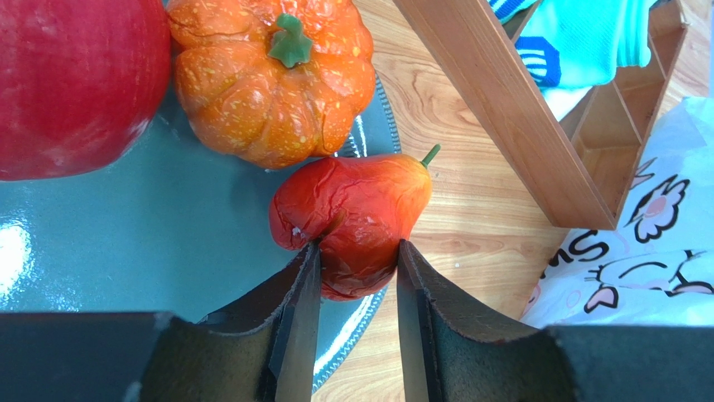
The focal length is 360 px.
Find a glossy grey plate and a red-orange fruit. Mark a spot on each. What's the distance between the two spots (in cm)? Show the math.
Glossy grey plate: pixel (21, 252), depth ~ 12.3 cm
Red-orange fruit: pixel (352, 218), depth ~ 13.2 cm
Offset across the image ~ 11.4 cm
Depth offset = 13.2 - 12.3 = 0.9 cm
Straight-line distance = sqrt(offset across the image**2 + depth offset**2) = sqrt(11.4**2 + 0.9**2) = 11.4 cm
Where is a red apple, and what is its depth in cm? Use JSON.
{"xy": [75, 80], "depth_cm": 8.2}
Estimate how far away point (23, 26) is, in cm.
7.3
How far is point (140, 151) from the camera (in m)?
0.142
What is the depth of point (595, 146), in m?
0.333
